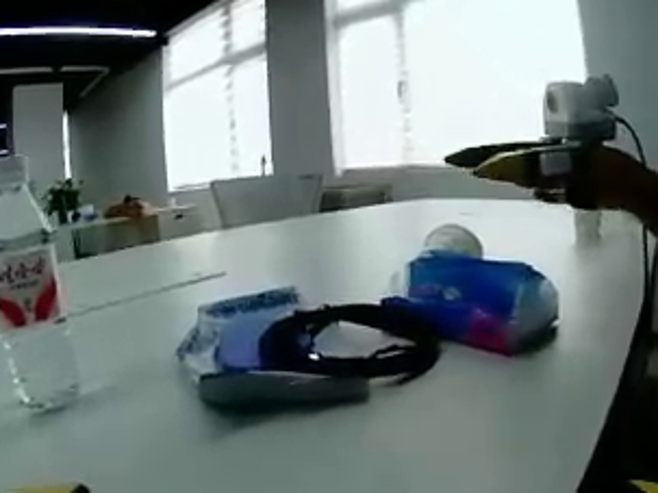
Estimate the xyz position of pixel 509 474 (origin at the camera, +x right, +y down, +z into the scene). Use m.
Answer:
(0.080, 0.104, 0.179)

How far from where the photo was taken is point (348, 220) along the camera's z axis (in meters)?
1.342

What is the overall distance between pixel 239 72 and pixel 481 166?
12.654 feet

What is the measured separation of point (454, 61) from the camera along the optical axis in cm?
253.4

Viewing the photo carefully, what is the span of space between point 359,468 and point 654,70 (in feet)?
7.928

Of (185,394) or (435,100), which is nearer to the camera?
(185,394)

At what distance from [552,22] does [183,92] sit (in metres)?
3.662

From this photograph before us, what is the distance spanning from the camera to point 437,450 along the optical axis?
8.16 inches

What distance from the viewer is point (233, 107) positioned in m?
3.980

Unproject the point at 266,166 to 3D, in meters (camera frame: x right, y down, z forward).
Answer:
(-0.530, -0.668, 3.779)

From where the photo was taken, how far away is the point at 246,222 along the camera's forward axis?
5.904 ft

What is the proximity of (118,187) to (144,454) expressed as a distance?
6.070 m

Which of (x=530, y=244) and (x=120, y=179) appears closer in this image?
(x=530, y=244)

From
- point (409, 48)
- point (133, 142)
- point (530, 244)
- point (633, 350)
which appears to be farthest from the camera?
point (133, 142)

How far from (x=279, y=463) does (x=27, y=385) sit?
19.2 cm

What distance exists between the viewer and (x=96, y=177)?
606.9 centimetres

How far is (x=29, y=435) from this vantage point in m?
0.234

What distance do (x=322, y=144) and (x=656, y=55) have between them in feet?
7.434

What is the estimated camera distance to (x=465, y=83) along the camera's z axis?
8.254ft

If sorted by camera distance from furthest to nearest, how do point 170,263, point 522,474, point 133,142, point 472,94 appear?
1. point 133,142
2. point 472,94
3. point 170,263
4. point 522,474

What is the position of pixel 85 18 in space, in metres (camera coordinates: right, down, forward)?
(-2.612, -2.411, 3.932)

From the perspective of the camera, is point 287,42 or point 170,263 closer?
point 170,263

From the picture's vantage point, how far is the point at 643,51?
1752 millimetres
